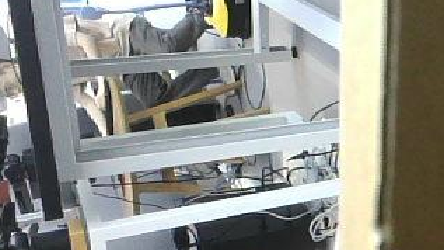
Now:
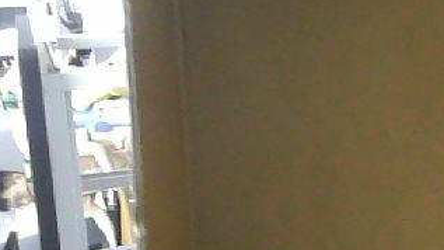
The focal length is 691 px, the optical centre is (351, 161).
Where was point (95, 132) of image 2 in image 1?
[83, 19]
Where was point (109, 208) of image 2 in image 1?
[100, 98]
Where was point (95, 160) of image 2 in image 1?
[83, 51]
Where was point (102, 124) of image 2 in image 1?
[90, 10]
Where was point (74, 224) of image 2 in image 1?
[65, 111]
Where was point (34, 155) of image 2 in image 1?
[19, 34]
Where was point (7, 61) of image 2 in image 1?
out of view
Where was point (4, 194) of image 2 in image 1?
out of view
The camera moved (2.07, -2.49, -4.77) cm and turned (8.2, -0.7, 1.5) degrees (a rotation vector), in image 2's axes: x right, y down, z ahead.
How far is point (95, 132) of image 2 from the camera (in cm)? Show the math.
Same point in image 1: (83, 19)
Lens distortion: small
Without the rotation = (83, 19) rotated by (-8.2, 0.7, -1.5) degrees = (95, 127)
Disparity in y = 127 - 132 = -5 px, too small to triangulate
Depth ≈ 351.8 cm
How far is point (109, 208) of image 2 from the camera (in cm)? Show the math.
Same point in image 1: (100, 98)
Lens distortion: small
Without the rotation = (100, 98) rotated by (-8.2, 0.7, -1.5) degrees = (110, 204)
Disparity in y = 204 - 208 = -4 px, too small to triangulate
Depth ≈ 342.1 cm
